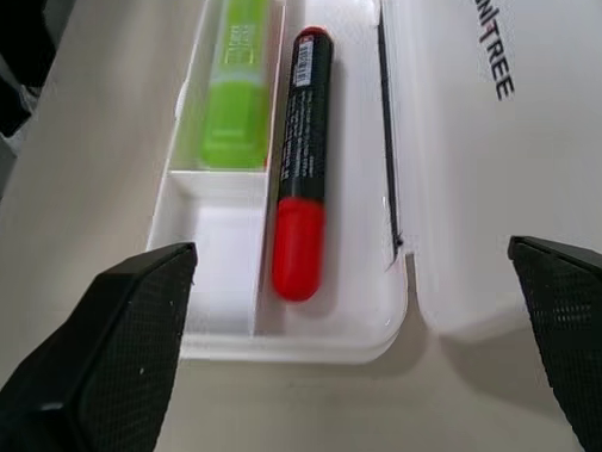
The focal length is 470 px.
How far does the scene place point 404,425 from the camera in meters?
0.146

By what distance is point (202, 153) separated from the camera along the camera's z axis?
18.3cm

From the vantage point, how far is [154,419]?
3.07 inches

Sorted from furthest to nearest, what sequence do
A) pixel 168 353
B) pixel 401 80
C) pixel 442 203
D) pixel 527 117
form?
1. pixel 401 80
2. pixel 442 203
3. pixel 527 117
4. pixel 168 353

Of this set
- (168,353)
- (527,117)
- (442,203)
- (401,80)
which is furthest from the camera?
(401,80)

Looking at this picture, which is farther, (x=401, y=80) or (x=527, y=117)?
(x=401, y=80)

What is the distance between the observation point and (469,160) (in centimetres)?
15.2

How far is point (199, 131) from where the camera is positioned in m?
0.193

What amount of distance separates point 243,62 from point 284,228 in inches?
3.18

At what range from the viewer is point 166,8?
242 mm

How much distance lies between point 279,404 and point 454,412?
5.5 centimetres

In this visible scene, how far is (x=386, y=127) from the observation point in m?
0.195

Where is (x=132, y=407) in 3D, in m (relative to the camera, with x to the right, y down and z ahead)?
(-0.024, 0.026, 0.069)

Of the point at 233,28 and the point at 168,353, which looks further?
the point at 233,28

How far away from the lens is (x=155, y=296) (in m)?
0.080

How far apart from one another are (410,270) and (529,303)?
7.3 centimetres

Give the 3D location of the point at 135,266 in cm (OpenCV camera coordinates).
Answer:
(-2.8, 0.7, 8.1)

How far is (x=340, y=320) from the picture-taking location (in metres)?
0.162

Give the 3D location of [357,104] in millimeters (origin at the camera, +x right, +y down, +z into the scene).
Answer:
(25, -53, 204)

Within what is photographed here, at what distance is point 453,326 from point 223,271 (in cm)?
8.2

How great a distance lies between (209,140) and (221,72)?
0.035 meters

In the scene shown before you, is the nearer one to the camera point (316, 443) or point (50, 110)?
point (316, 443)

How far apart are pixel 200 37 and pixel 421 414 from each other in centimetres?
17.4
